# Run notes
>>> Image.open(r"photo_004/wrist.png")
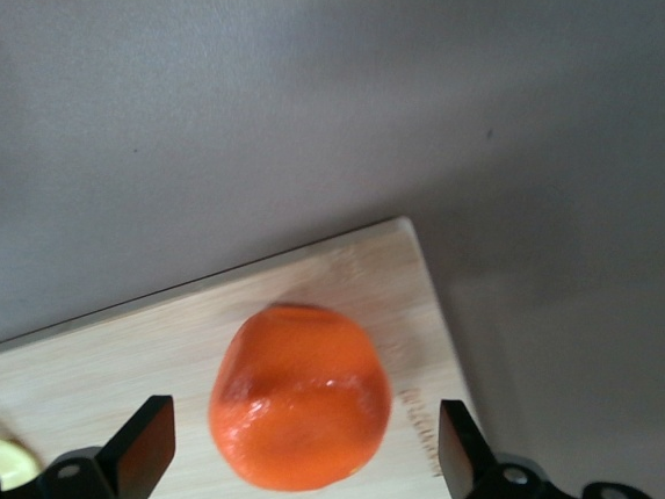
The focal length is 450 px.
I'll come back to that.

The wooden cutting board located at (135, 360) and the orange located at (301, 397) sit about 114 mm from each other.
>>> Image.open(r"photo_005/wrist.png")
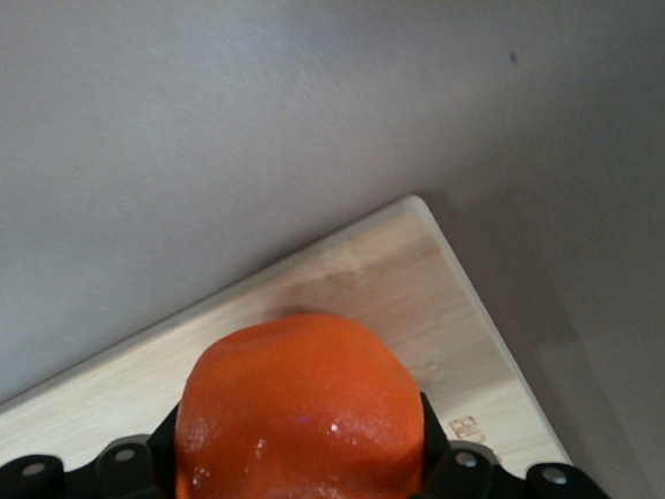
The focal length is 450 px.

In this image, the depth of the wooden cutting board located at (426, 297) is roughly 149 mm.
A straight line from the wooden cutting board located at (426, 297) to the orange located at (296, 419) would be 60 mm long.
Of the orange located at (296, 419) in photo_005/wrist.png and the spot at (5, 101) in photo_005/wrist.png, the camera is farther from the spot at (5, 101) in photo_005/wrist.png.
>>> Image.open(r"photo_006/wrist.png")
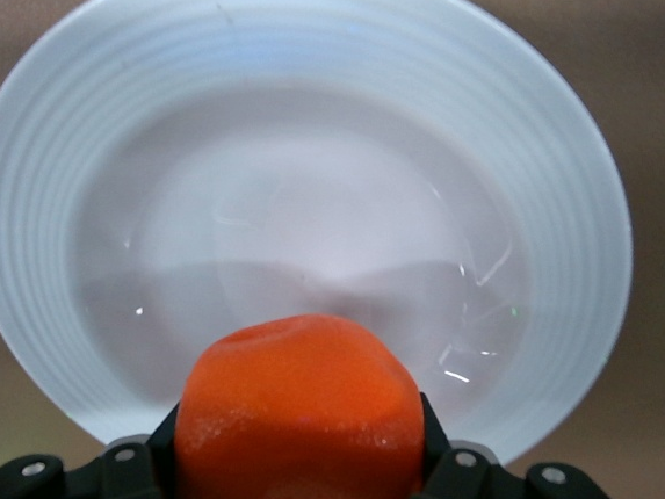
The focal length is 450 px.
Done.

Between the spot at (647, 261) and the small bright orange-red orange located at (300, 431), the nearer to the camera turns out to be the small bright orange-red orange located at (300, 431).
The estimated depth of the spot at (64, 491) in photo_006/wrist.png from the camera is 103 mm.
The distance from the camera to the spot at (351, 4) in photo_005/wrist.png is 127 mm.
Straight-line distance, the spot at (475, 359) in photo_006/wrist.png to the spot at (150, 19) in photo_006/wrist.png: 158 mm.
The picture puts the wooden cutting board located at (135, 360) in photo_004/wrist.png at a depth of 230 mm.
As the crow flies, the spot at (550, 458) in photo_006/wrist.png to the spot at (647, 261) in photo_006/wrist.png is 113 mm.
